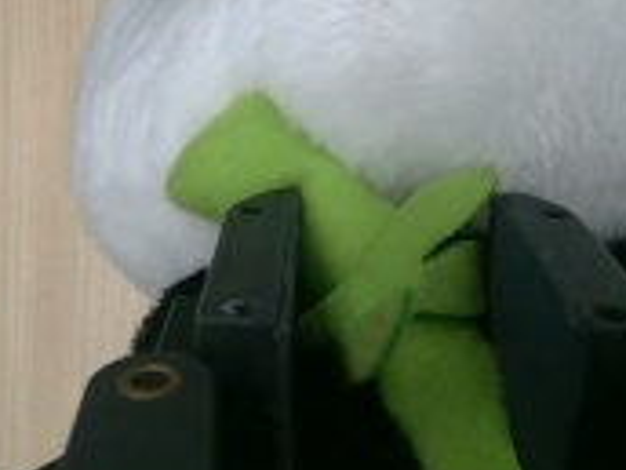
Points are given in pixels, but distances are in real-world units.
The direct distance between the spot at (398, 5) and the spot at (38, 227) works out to 144 mm.
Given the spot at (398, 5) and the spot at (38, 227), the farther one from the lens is the spot at (38, 227).
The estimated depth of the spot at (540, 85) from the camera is 109 mm.
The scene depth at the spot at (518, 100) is 105 mm.
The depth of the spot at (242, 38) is 97 mm.
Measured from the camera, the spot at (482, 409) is 88 mm away.
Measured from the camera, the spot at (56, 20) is 222 mm away.
